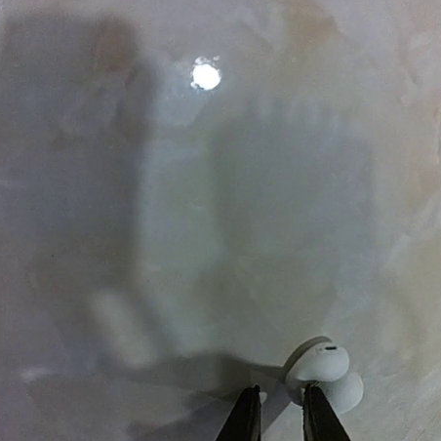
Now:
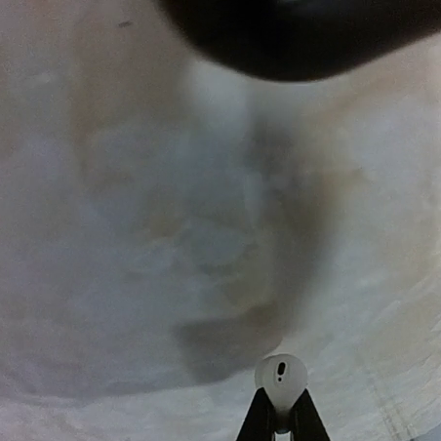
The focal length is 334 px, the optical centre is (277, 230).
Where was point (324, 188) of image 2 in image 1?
[296, 31]
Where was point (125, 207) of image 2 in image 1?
[75, 27]
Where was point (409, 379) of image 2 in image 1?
[430, 389]
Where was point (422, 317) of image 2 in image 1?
[437, 274]
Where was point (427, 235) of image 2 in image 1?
[420, 129]
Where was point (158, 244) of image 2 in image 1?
[103, 81]
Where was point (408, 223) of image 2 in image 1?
[396, 104]
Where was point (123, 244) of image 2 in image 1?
[61, 79]
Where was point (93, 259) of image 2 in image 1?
[21, 104]
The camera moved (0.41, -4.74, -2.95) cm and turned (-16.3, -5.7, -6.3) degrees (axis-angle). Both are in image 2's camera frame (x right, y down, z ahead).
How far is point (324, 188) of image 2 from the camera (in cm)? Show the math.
In image 1: (296, 31)
Lens distortion: too large to triangulate
Depth by eye ≈ 7.7 cm
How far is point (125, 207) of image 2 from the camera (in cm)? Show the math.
In image 1: (75, 27)
Lens distortion: too large to triangulate
Depth by eye ≈ 6.5 cm
